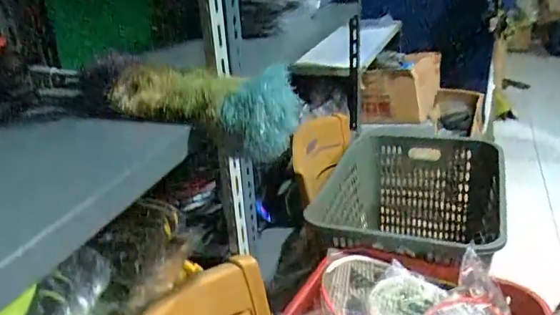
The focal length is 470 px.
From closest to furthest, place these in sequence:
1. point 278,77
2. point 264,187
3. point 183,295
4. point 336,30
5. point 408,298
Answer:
point 278,77 → point 183,295 → point 408,298 → point 264,187 → point 336,30

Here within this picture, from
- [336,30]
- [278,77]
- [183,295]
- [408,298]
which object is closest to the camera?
[278,77]

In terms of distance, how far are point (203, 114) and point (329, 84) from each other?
45.58 inches

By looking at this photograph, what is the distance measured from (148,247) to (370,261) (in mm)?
462

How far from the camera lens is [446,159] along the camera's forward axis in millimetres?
1545

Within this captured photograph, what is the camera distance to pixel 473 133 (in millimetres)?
2696

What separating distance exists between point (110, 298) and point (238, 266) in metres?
0.220

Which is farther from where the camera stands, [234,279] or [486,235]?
[486,235]

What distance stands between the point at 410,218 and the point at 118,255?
1.105 metres

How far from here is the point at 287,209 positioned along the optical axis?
4.903 ft

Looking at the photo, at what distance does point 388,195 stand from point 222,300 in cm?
93.0

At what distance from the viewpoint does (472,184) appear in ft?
5.011

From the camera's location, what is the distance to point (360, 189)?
4.917ft

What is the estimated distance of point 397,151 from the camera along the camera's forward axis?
1551mm

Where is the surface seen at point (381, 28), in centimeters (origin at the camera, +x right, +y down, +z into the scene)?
(48.7, -62.1, 225.0)

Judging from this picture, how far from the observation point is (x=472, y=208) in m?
1.534

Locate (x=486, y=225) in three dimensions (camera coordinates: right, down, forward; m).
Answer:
(0.680, 0.225, 1.542)

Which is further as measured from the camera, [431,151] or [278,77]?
[431,151]

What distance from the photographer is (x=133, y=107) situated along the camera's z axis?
714 mm

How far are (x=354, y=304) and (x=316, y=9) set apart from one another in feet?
3.063

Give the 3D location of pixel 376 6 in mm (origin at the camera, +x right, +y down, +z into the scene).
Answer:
(452, -702, 2181)

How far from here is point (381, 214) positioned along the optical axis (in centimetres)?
160.2

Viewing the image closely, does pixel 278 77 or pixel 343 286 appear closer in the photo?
pixel 278 77
